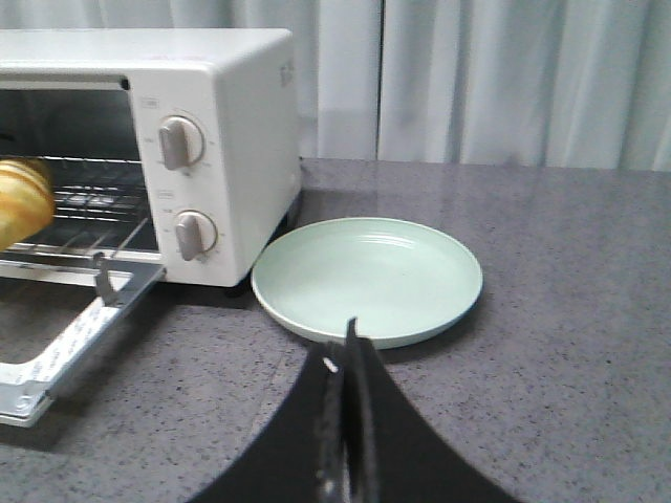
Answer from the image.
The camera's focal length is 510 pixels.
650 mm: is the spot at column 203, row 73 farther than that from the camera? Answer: No
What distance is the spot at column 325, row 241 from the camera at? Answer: About 512 mm
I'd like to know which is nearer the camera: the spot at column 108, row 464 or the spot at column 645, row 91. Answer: The spot at column 108, row 464
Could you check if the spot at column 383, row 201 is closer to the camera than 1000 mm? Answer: Yes
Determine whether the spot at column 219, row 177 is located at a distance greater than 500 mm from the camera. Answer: No
